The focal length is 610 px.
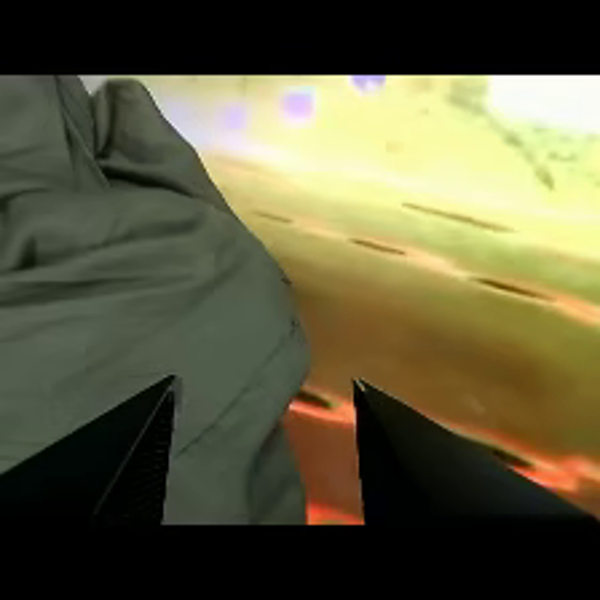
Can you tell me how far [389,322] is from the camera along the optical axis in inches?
12.90

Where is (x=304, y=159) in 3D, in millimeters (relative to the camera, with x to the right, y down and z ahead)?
(24, -97, 345)

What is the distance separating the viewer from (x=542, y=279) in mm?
302

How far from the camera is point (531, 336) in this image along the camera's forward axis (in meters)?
0.304

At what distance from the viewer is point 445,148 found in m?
0.318

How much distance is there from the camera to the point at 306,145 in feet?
1.130

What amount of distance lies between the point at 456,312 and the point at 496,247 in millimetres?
37

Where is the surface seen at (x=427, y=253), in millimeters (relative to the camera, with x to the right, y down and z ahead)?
(87, -41, 321)

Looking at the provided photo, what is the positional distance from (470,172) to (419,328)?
0.083 m

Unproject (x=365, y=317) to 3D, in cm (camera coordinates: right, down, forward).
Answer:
(5.7, -0.8, 33.2)

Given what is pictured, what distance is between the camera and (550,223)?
0.988ft

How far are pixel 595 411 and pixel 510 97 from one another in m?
0.159

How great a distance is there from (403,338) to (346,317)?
32mm

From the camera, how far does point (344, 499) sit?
0.335m

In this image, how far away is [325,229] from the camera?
34.1cm

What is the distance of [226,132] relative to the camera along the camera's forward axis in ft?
1.189

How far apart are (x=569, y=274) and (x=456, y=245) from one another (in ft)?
0.179

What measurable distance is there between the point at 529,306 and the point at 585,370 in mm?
40
